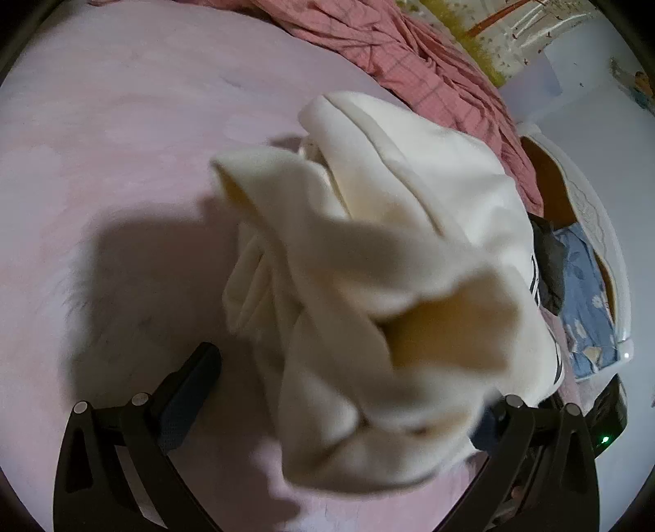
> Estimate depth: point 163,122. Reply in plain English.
The camera is 12.0 centimetres from point 163,122.
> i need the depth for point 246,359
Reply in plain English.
It's 11.0 centimetres away.
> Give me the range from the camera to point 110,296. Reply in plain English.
Maybe 8.0 centimetres.
